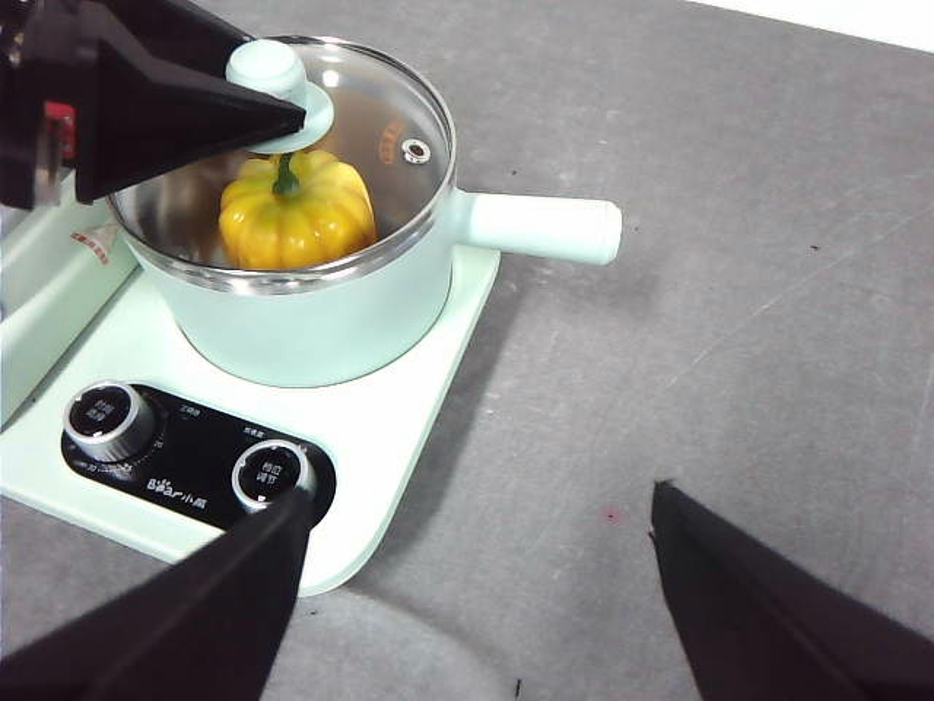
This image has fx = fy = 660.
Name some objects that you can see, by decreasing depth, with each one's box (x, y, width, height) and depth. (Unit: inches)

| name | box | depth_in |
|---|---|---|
| white electric stove | [0, 199, 499, 397] | 13.3 |
| yellow pumpkin | [219, 150, 158, 120] | 13.1 |
| light green cooking pot | [109, 38, 513, 349] | 11.6 |

